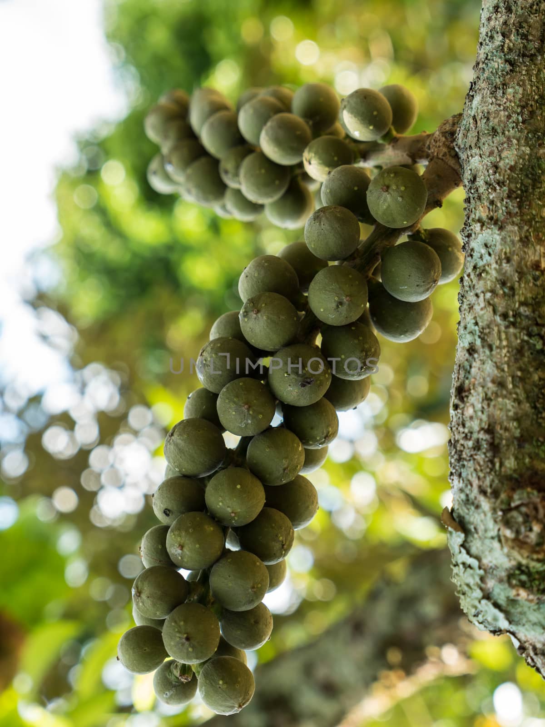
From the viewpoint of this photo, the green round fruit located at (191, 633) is 342 mm away.
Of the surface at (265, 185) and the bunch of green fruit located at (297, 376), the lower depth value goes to the bunch of green fruit located at (297, 376).
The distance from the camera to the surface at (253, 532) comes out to 372 mm.
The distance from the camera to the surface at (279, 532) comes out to 371 mm.
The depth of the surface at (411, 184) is 372 mm.
